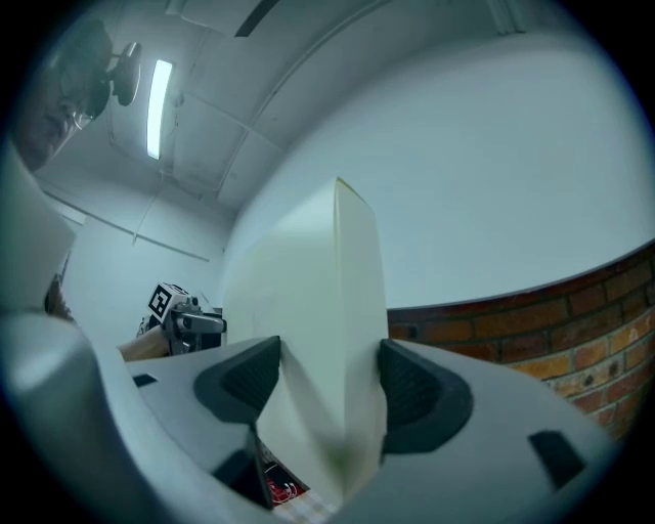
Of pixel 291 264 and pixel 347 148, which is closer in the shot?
pixel 291 264

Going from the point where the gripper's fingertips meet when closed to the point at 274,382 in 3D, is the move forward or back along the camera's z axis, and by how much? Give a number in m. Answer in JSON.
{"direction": "back", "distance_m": 0.027}

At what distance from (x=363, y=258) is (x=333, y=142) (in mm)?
904

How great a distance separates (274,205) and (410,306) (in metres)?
1.048

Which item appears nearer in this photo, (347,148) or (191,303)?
(191,303)

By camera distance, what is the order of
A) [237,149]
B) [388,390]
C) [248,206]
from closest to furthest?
[388,390]
[237,149]
[248,206]

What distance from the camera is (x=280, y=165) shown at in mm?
1356

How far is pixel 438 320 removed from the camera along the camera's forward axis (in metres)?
0.316

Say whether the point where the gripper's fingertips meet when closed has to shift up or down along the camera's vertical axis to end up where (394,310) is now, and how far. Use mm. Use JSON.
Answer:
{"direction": "down", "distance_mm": 42}

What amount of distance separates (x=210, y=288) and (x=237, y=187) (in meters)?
1.616

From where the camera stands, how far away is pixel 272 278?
0.116 metres

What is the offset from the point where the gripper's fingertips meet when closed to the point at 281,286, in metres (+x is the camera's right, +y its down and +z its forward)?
(-0.027, -0.036, 0.001)

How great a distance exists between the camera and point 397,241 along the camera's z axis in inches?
12.42

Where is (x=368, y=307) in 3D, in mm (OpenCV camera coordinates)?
(23, 27, 87)

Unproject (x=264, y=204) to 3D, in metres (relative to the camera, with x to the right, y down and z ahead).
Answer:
(-0.571, -0.505, 1.247)

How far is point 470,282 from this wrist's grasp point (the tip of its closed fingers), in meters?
0.250

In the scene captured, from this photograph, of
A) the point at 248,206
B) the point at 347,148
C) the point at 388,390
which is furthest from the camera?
the point at 248,206

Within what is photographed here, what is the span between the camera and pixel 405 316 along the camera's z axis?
14.80 inches

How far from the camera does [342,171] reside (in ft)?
1.848

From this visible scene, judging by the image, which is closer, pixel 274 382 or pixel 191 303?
pixel 274 382

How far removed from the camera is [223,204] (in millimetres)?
2374

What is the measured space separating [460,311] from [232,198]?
9.848 feet

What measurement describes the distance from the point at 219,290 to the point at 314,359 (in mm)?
2213

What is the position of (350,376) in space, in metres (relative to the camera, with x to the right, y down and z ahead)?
(0.010, 0.056, 0.065)

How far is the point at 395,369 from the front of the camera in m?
0.065

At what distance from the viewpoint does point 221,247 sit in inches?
91.60

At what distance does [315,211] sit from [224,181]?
2.671m
